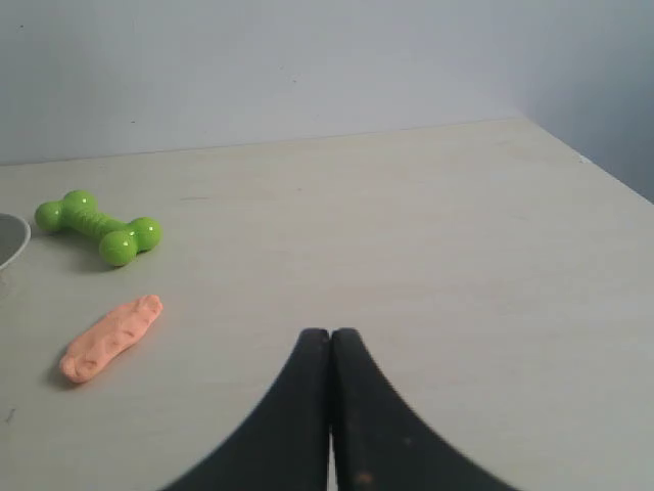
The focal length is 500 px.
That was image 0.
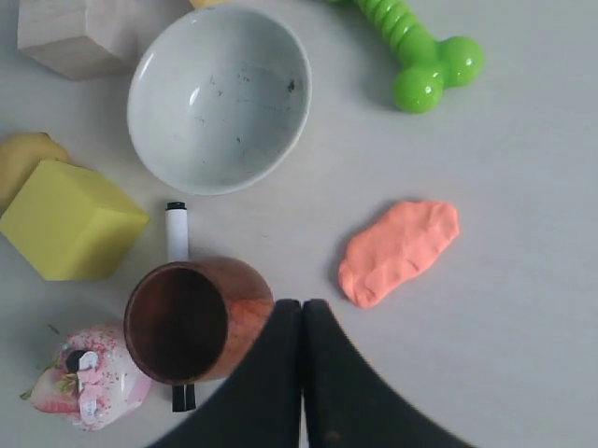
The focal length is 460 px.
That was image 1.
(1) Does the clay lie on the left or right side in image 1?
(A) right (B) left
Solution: A
